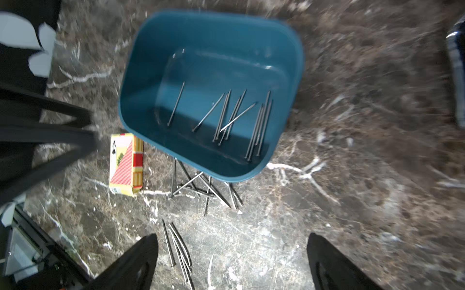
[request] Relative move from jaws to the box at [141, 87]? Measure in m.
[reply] 0.149 m left, then 0.053 m up, then 0.217 m forward
